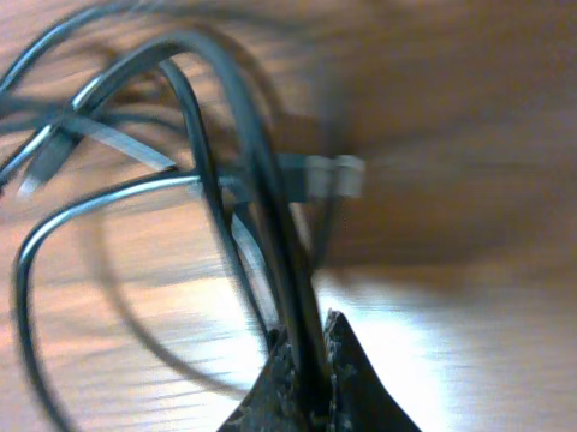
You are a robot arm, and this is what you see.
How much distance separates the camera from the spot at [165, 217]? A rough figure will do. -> It's 13 centimetres away.
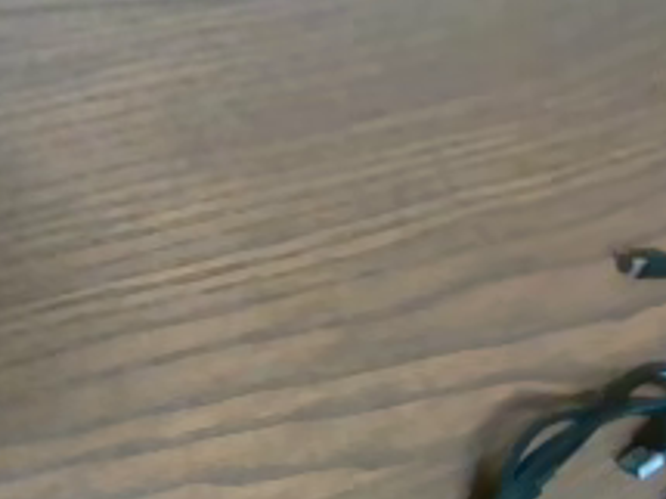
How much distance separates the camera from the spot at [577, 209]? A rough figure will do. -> It's 42 centimetres away.
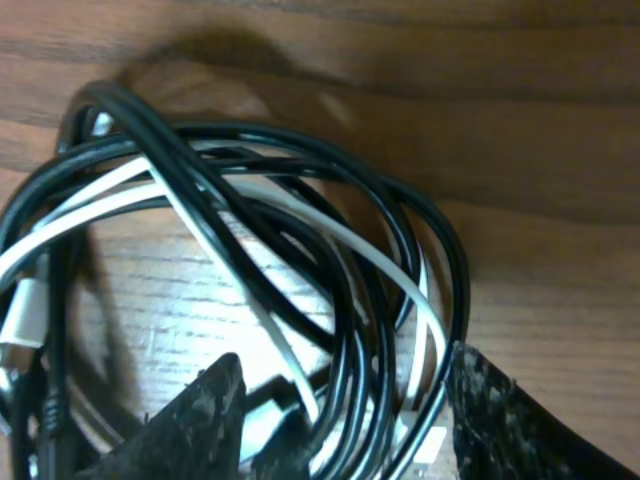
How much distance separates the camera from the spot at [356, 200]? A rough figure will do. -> It's 11 centimetres away.
